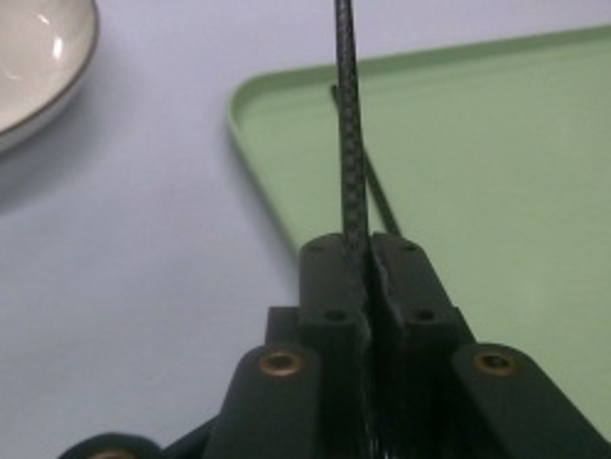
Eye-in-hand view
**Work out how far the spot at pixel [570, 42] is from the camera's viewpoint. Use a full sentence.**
The distance between the lens and the spot at pixel [570, 42] is 15.1 inches.

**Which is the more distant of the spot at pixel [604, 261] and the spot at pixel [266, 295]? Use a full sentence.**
Looking at the spot at pixel [604, 261] and the spot at pixel [266, 295], the one further back is the spot at pixel [604, 261].

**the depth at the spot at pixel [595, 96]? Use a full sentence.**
The spot at pixel [595, 96] is at a depth of 14.0 inches.

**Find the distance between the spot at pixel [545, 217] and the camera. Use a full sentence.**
The camera is separated from the spot at pixel [545, 217] by 10.9 inches.

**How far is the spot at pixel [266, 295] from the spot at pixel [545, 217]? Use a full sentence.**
The spot at pixel [545, 217] lies at a distance from the spot at pixel [266, 295] of about 6.2 inches.

